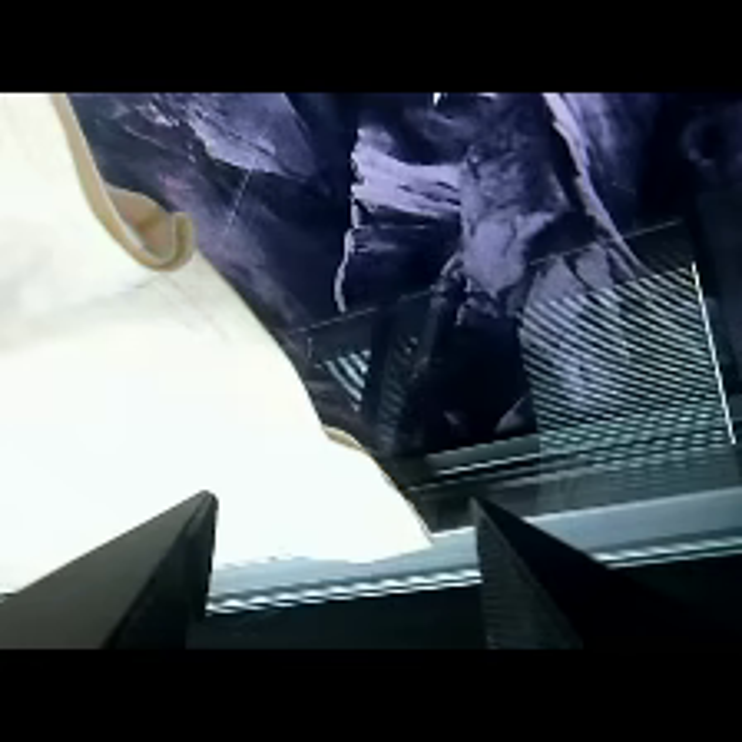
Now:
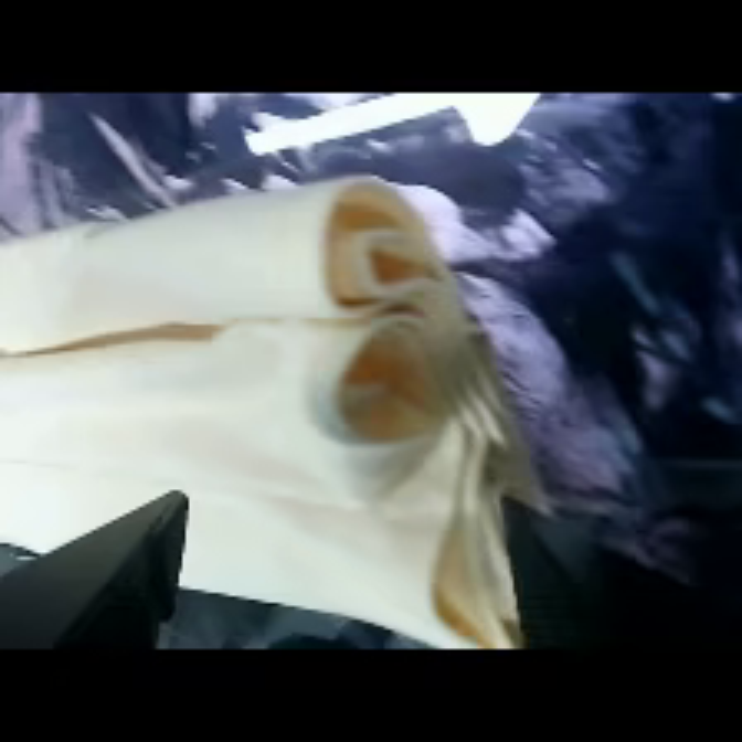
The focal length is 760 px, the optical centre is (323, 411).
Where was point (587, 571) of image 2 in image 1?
on the gripper
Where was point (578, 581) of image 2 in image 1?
on the gripper
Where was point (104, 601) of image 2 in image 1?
on the gripper
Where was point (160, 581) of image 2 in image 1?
on the gripper
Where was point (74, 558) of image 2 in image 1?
on the gripper
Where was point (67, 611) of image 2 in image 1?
on the gripper
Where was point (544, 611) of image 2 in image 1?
on the gripper
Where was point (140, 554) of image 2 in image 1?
on the gripper
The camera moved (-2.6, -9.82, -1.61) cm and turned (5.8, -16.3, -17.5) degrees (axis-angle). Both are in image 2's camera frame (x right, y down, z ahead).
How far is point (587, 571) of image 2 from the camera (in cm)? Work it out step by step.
In image 1: it moves with the camera, so can't triangulate
Depth ≈ 13.1 cm
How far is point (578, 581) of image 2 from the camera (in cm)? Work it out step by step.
In image 1: it moves with the camera, so can't triangulate
Depth ≈ 13.3 cm
